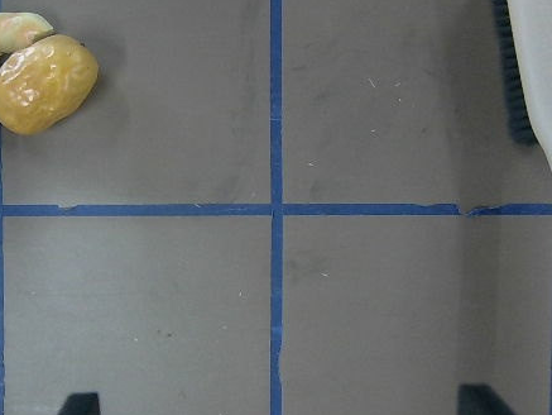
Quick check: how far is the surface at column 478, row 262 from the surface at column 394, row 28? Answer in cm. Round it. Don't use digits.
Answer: twenty-one centimetres
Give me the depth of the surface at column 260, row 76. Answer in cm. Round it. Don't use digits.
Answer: fifty centimetres
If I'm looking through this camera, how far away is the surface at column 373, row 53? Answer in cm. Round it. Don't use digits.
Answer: fifty centimetres
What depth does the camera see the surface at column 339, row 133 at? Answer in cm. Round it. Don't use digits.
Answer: fifty centimetres
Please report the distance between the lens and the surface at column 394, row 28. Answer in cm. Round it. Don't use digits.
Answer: fifty centimetres
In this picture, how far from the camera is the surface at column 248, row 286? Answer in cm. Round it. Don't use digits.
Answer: fifty-one centimetres
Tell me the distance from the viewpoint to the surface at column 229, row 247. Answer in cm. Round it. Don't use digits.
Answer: fifty centimetres
